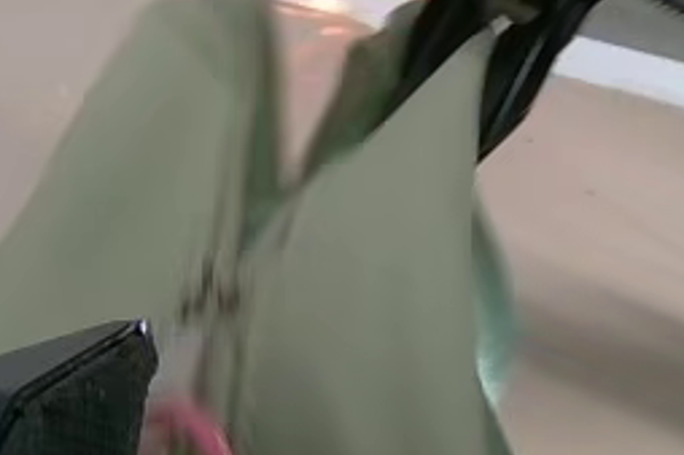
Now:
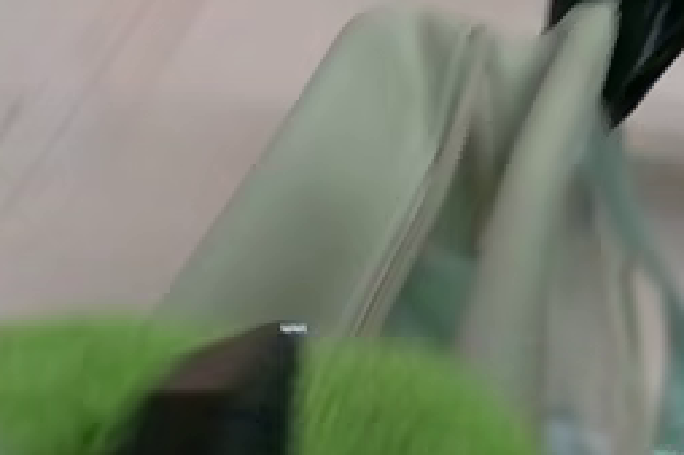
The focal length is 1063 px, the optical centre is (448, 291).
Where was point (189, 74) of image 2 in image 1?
hidden
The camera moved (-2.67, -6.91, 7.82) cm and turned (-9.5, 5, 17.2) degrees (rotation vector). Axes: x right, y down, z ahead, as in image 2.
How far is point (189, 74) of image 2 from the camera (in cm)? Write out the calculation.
In image 1: hidden, so can't triangulate
Estimated depth ≈ 49.3 cm
